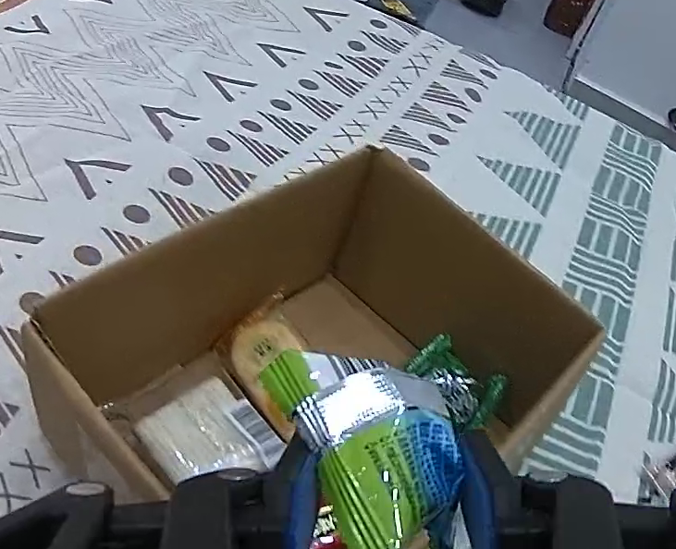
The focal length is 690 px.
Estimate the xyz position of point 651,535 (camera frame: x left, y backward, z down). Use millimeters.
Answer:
(-45, -88, 38)

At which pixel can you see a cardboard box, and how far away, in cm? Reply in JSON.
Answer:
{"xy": [497, 256], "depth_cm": 32.1}

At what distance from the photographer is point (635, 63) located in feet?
4.852

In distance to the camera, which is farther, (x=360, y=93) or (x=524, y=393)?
(x=360, y=93)

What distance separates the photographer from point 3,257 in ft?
1.192

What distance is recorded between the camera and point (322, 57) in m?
0.607

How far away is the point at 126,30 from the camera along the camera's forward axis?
567 mm

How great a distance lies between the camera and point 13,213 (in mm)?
386

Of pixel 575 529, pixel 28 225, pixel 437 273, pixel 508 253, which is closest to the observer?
pixel 575 529

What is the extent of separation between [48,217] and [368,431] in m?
0.324

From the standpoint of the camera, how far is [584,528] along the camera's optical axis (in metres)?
0.082

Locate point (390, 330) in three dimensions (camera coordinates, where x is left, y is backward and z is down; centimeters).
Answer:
(-3.0, -38.8, 3.2)

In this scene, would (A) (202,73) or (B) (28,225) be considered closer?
(B) (28,225)

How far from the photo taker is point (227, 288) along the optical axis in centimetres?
32.5

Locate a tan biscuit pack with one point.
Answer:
(262, 354)

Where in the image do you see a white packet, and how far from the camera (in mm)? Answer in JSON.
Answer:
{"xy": [206, 436], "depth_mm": 284}

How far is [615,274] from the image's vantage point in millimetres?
484

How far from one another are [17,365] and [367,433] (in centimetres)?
25.2

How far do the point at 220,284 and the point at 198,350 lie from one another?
4.3 cm

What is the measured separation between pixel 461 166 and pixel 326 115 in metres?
0.117
